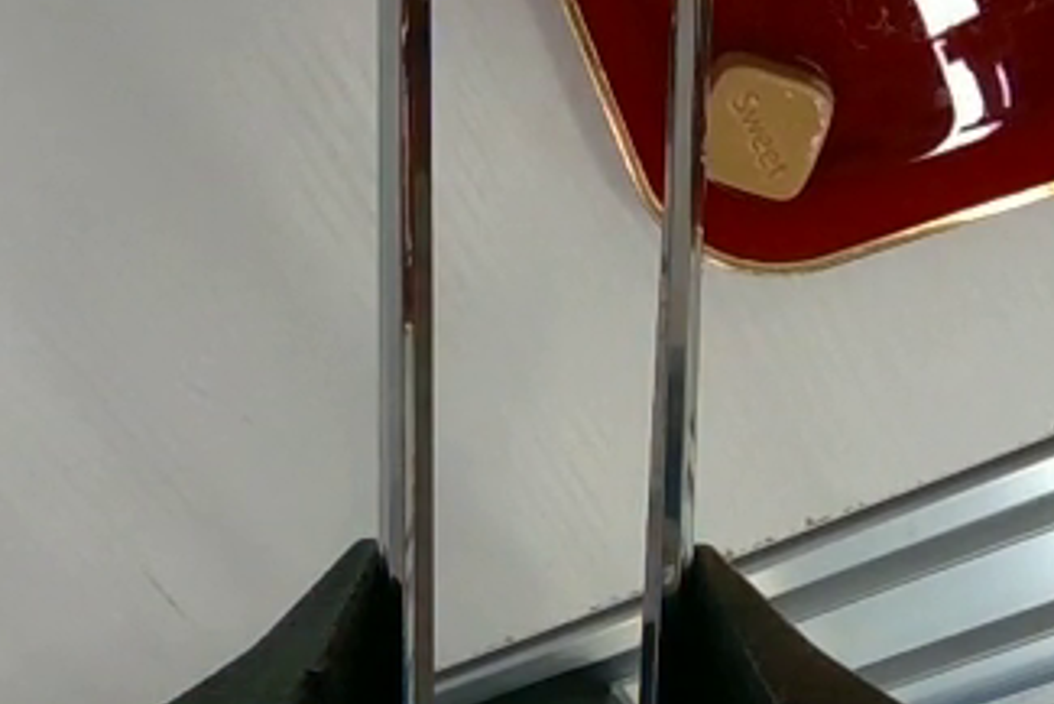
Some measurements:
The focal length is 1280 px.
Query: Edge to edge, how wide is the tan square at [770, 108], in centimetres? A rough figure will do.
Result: 2
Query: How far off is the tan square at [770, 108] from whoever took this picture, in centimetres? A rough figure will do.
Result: 24
